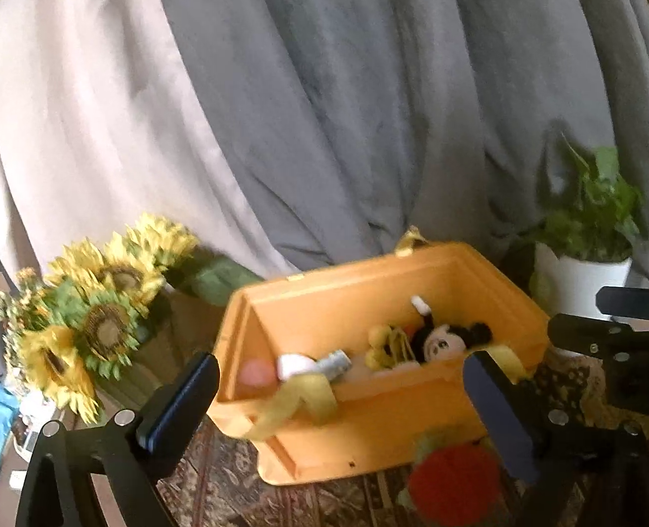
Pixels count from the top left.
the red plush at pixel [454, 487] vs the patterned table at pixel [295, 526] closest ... The red plush.
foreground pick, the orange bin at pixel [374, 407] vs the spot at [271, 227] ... The orange bin at pixel [374, 407].
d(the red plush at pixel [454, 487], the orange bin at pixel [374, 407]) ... 0.10 metres.
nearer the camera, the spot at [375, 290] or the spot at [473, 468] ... The spot at [473, 468].
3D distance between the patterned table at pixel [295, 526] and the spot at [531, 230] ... 0.53 metres.
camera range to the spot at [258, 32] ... 0.24 metres.
